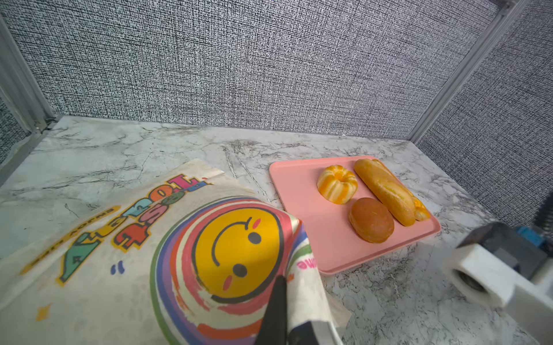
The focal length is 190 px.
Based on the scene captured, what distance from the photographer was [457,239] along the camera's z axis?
1.560ft

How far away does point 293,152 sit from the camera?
0.552 meters

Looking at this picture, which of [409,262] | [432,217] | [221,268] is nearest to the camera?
[221,268]

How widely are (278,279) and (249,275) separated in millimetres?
30

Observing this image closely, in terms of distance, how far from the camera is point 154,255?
0.423 ft

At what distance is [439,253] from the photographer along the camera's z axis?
431 mm

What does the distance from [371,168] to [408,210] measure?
0.423ft

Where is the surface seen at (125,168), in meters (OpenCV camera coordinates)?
(-0.308, -0.016, 0.372)

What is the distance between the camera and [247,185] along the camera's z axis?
42.2cm

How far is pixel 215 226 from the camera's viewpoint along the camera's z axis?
131 mm

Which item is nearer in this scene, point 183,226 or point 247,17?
point 183,226

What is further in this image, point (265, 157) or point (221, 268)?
point (265, 157)

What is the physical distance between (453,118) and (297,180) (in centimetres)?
70.2

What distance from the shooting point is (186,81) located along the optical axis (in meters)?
0.486

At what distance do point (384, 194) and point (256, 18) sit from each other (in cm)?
49.2

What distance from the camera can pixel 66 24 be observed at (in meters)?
0.367

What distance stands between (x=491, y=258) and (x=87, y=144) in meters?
0.609

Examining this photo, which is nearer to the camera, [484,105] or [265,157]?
[265,157]

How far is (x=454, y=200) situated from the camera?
1.943 ft

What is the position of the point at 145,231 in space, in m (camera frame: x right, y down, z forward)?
(-0.106, 0.039, 0.146)

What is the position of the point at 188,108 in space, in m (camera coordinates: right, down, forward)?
(-0.264, -0.175, 0.525)

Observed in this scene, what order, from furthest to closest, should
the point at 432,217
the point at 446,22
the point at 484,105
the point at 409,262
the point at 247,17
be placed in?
the point at 484,105 → the point at 446,22 → the point at 432,217 → the point at 247,17 → the point at 409,262

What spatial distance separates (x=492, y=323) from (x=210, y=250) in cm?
51.8
